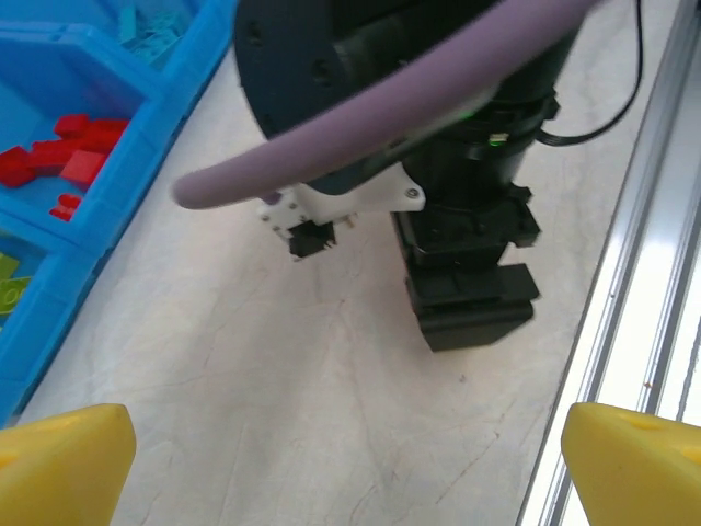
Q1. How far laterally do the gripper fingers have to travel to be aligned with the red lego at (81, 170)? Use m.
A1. Roughly 0.245 meters left for the red lego at (81, 170).

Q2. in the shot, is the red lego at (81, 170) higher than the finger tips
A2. Yes.

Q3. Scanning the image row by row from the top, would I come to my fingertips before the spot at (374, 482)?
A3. Yes.

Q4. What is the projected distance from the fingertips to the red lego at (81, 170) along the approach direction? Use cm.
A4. Estimated 32.8 centimeters.

